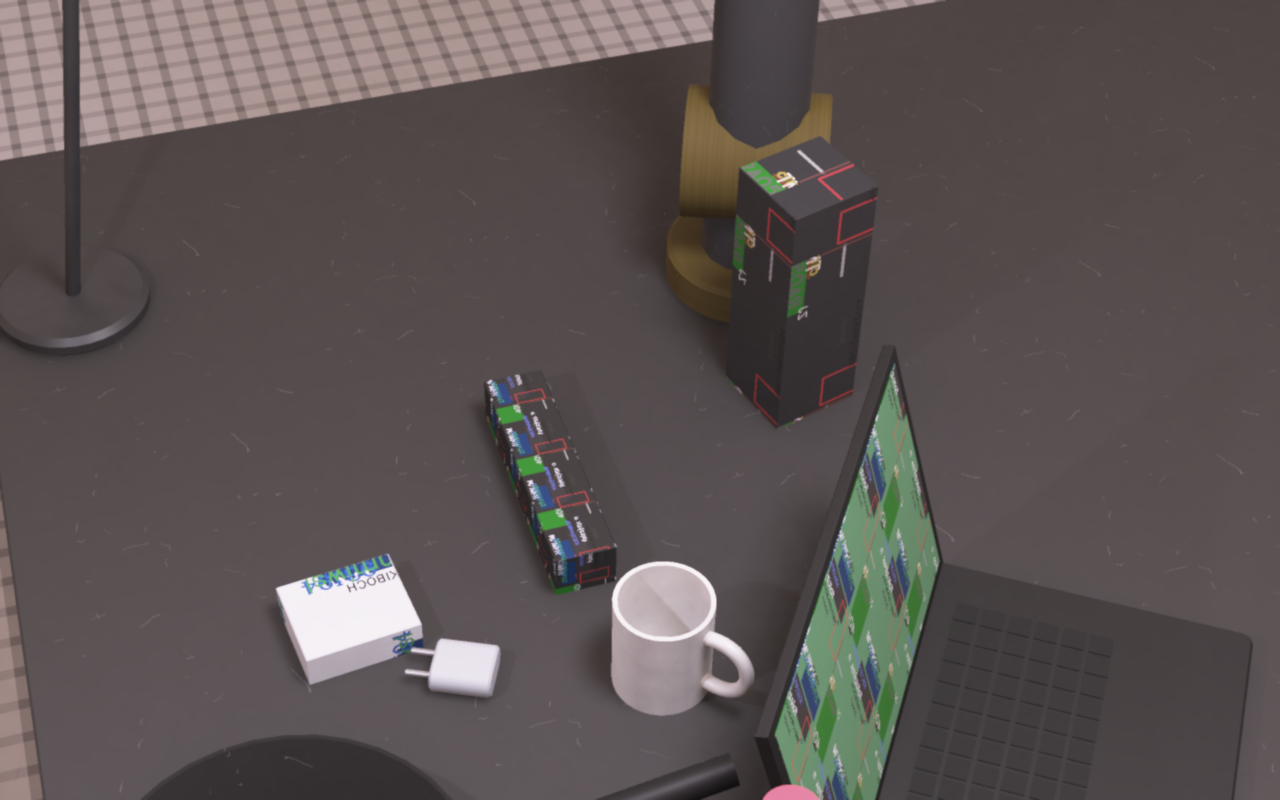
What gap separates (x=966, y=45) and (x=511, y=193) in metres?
0.483

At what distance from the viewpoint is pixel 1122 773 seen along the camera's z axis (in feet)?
4.529

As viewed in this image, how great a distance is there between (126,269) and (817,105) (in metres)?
0.577

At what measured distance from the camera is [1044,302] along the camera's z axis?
68.21 inches

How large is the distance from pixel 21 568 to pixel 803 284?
1.965 ft

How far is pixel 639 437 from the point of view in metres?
1.612

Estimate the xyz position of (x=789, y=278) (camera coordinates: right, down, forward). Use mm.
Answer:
(108, -88, 1512)

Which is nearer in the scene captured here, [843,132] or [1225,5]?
[843,132]

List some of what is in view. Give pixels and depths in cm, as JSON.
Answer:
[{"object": "box", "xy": [550, 483], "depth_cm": 152.3}]

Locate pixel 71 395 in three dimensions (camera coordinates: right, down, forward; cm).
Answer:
(-44.3, -0.4, 163.3)

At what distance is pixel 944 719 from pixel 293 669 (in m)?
0.445

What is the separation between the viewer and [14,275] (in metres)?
1.706

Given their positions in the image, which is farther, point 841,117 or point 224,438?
point 841,117

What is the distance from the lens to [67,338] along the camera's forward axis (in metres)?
1.654

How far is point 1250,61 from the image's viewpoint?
78.14 inches

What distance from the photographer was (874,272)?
1756 millimetres

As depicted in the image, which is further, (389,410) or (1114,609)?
(389,410)

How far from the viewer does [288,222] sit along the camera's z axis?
1789 millimetres
